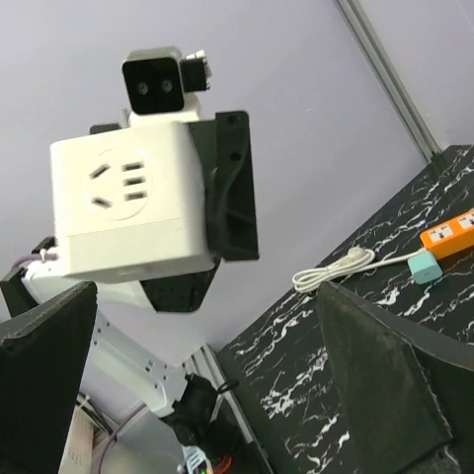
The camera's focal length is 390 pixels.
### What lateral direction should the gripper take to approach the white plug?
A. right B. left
B

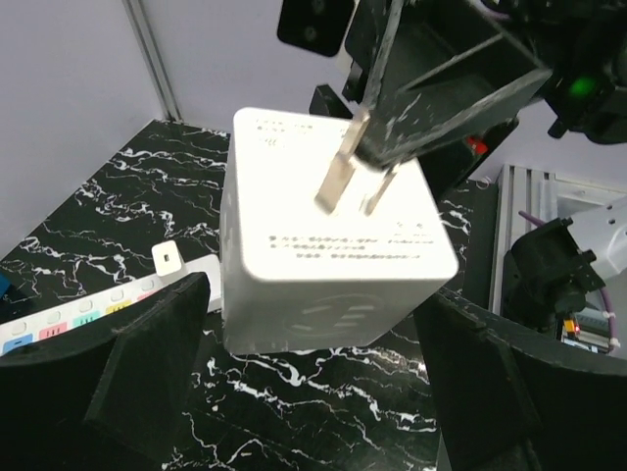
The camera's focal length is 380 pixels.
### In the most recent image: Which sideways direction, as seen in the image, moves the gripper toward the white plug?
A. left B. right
A

